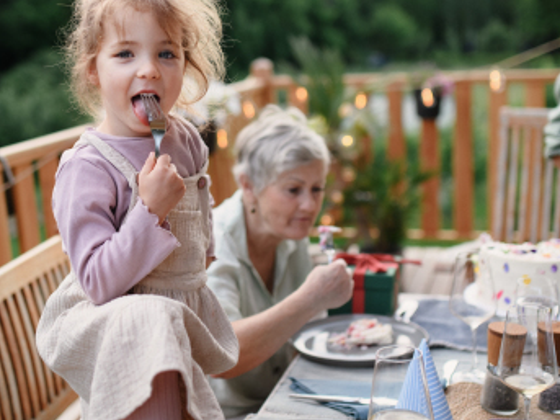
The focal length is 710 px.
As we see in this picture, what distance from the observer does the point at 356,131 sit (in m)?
4.71

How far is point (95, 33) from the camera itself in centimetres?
110

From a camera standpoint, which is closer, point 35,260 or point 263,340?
point 263,340

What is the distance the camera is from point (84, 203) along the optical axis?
0.99m

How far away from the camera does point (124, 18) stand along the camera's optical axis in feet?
3.48

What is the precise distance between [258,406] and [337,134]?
296 centimetres

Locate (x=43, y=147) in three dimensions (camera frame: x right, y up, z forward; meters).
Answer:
(-0.92, 0.24, 2.69)

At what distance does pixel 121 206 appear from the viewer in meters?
1.04

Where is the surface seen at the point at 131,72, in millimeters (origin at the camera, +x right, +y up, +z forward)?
(-225, 207, 1052)

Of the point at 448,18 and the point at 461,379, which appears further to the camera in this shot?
the point at 448,18

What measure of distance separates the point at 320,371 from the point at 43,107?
378 inches

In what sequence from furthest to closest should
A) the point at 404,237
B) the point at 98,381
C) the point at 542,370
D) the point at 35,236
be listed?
1. the point at 404,237
2. the point at 35,236
3. the point at 542,370
4. the point at 98,381

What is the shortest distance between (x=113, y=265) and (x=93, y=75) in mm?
389

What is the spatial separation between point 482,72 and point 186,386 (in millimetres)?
4417

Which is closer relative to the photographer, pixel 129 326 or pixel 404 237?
pixel 129 326

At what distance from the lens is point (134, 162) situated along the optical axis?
3.50 feet

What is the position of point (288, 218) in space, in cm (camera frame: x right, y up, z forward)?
(2, -2, 187)

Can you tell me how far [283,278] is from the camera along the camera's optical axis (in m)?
2.03

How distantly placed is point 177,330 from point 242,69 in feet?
42.4

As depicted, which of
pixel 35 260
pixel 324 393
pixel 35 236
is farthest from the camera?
pixel 35 236

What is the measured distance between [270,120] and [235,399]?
29.7 inches

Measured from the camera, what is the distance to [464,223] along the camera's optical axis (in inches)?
206

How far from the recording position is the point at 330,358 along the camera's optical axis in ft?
5.18
